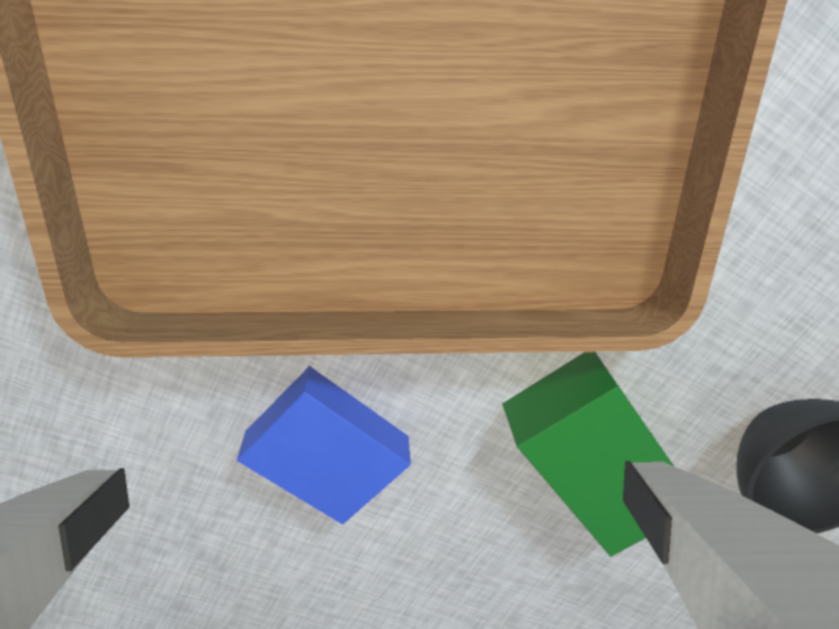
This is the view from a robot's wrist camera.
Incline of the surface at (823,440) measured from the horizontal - 49 deg
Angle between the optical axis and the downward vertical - 27 deg
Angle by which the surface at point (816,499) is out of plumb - 23 deg
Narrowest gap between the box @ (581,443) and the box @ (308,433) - 2.5 inches
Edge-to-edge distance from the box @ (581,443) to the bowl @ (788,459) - 0.9 inches
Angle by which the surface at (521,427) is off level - 90 deg
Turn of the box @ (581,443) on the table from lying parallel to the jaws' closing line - 55 deg
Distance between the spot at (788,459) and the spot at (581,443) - 6.7 inches
